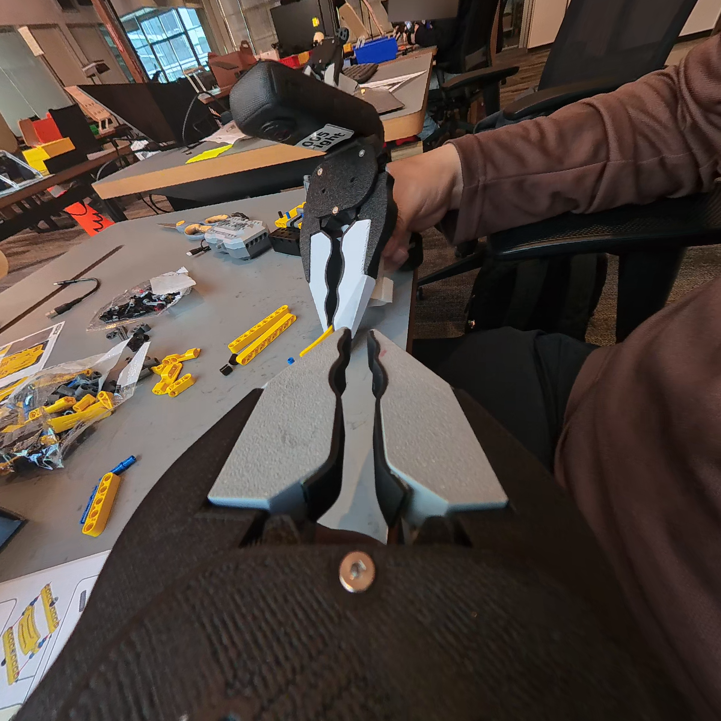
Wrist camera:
Which of the point at (270, 625) and the point at (147, 237) is at the greater distance from the camera?
I think the point at (147, 237).
Please determine how far apart the point at (464, 152) and the point at (690, 186) are. Measure in metres.
I get 0.213 m.
What distance is there between the point at (713, 9) and the point at (105, 637) in metres?
About 6.360 m.
What's the as-the-crow-flies distance from the point at (270, 625) to the point at (147, 237) in metres?
My estimate is 0.758 m.
Of the point at (149, 576) and the point at (713, 9), which is a longer way from the camera?
The point at (713, 9) is more distant.
At what distance from the camera does the point at (690, 186) appear in metres?
I'd say 0.282 m.
